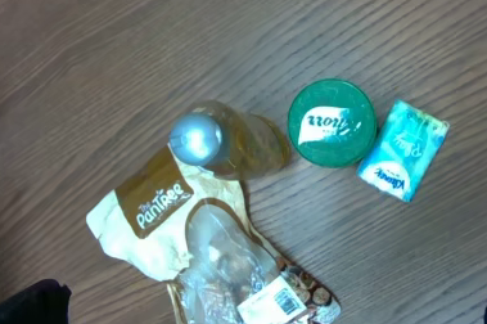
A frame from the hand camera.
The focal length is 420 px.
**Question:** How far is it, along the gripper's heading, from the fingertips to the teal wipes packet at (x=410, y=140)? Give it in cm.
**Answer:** That'd be 25.0 centimetres.

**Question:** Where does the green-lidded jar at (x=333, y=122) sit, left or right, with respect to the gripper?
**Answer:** Right, I think.

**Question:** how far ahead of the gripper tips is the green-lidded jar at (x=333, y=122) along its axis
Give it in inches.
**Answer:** Around 8.2 inches forward.

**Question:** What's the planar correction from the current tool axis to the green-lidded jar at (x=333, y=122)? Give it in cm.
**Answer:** Shift 3.1 centimetres right and 3.4 centimetres down.

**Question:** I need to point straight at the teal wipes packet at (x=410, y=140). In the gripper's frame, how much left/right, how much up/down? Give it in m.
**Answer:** It's 0.101 metres right and 0.066 metres down.

